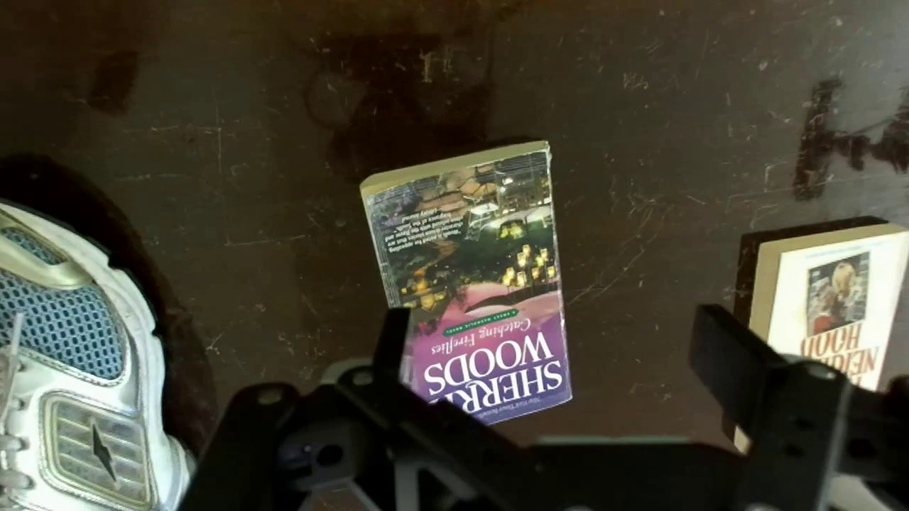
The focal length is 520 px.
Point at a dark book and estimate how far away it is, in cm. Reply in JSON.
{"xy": [476, 276], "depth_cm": 29.5}
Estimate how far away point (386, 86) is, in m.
0.285
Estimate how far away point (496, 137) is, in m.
0.304
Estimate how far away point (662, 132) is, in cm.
32.0
